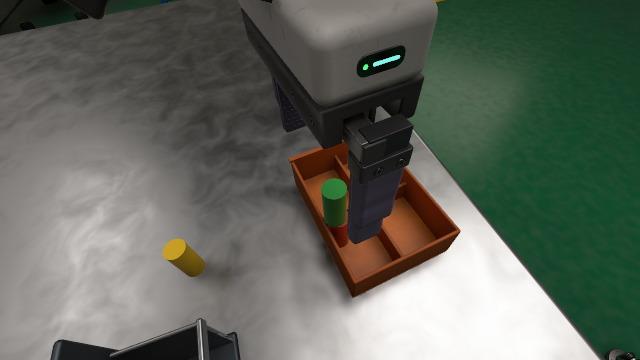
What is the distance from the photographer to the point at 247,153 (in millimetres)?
462

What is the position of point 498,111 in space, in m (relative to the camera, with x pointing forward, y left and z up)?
(1.724, -1.102, 0.423)

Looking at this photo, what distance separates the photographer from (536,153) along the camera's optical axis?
1505 millimetres

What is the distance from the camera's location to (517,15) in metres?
2.450

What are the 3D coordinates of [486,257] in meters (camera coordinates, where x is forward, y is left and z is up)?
(0.333, -0.199, -0.092)

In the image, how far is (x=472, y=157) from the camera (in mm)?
1517

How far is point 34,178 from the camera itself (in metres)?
0.459

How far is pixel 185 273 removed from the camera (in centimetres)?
33.3

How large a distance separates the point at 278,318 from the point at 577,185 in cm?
168.9

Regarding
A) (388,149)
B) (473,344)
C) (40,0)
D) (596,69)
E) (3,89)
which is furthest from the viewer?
(40,0)

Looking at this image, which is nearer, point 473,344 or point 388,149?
point 388,149

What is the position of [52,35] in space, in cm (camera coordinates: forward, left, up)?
(79.2, 75.9, 41.0)

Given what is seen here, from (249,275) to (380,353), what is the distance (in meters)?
0.168

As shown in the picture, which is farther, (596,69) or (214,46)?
(596,69)

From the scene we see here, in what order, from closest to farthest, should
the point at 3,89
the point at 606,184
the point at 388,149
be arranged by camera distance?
the point at 388,149, the point at 3,89, the point at 606,184

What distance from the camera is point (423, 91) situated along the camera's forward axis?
189.0 centimetres

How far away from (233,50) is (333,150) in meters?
0.453

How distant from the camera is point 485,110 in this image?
173.7cm

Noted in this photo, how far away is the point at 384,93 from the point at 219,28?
801 mm

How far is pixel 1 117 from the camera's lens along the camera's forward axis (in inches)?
22.35

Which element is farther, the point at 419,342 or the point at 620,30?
the point at 620,30

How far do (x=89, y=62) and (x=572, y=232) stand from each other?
183.3 cm

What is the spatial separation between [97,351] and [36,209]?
1.143ft
